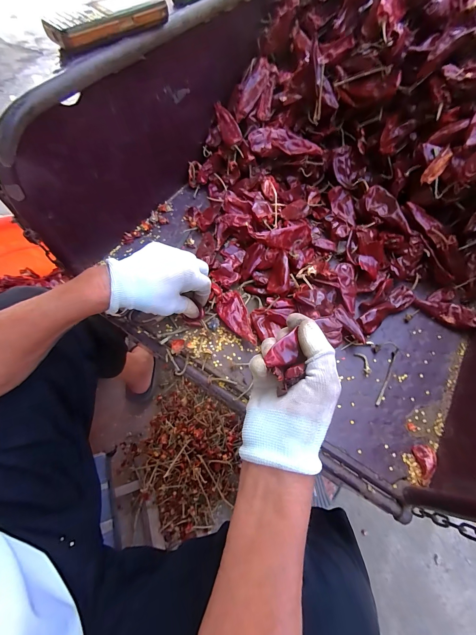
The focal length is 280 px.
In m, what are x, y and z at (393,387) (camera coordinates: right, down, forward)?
(0.203, 0.091, 0.360)

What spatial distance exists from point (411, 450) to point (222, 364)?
0.249m

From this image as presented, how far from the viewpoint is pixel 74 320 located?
0.301 m

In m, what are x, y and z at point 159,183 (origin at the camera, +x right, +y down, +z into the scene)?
(-0.143, -0.245, 0.504)

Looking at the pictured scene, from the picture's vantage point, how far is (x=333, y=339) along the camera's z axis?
250mm

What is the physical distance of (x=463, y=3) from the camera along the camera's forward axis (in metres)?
0.361

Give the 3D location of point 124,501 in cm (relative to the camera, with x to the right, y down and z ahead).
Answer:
(-27.1, 44.0, 65.8)

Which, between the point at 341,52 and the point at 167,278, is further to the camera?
the point at 341,52

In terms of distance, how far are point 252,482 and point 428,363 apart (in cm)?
29.8

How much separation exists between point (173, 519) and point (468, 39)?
3.212 feet

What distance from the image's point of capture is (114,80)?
32.5 cm

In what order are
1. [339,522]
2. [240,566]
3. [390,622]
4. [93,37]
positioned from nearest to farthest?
[240,566]
[93,37]
[339,522]
[390,622]

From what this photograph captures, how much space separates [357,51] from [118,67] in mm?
347

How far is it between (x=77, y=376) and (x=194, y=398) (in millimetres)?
396

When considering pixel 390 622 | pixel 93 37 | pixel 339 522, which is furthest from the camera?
pixel 390 622

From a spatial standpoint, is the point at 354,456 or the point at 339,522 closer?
the point at 354,456

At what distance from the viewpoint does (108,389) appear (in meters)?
0.772

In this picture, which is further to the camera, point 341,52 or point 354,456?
point 341,52

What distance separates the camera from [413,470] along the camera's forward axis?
0.313m

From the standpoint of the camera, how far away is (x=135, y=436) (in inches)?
28.73

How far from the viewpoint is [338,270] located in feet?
1.390

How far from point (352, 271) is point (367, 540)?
621 millimetres

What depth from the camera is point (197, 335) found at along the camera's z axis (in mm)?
394
